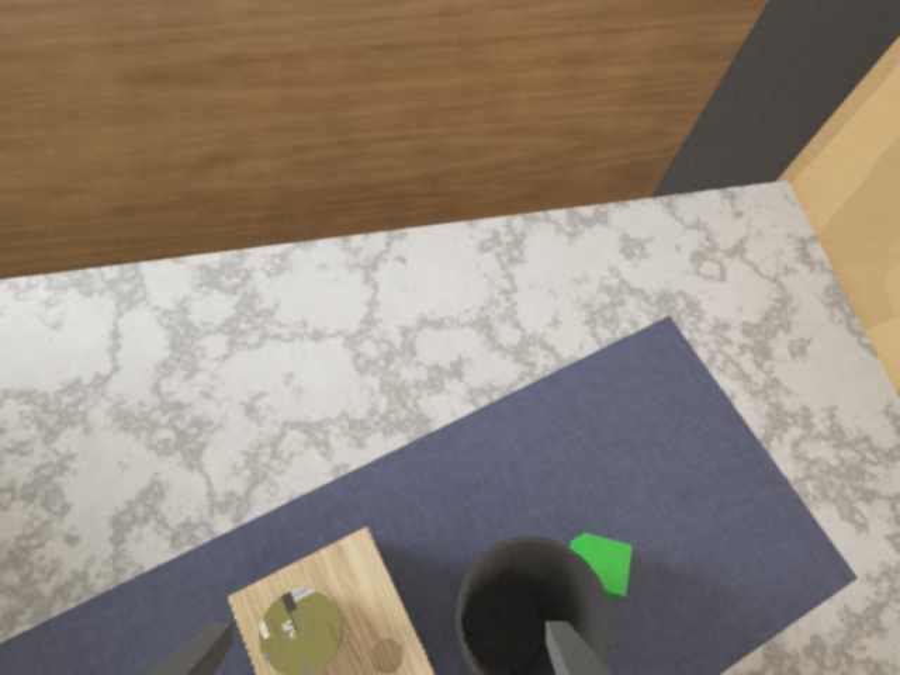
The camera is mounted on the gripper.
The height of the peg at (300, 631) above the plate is 22 millimeters.
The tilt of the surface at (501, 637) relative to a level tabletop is 0°.
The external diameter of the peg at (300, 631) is 48 millimeters.
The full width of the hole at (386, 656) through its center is 20 millimeters.
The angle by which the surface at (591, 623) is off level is 83°.
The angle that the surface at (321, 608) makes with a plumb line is 90°.
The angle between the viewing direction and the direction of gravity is 26°.
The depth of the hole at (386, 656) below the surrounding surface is 8 millimeters.
